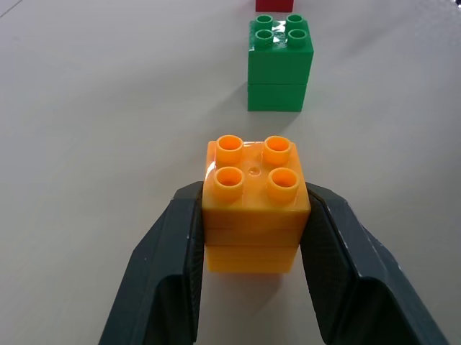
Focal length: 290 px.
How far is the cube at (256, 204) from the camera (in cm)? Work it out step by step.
True span ≈ 3.0 cm
Opposite edges: (201, 203), (310, 205)
Span in the image = √((310 − 201)² + (205 − 203)²) = 109 px
Distance = focal length × true span / span in the image = 290 × 3.0 / 109 = 8.0 cm
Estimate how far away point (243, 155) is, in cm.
9.5
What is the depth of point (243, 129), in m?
0.159
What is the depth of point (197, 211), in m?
0.076
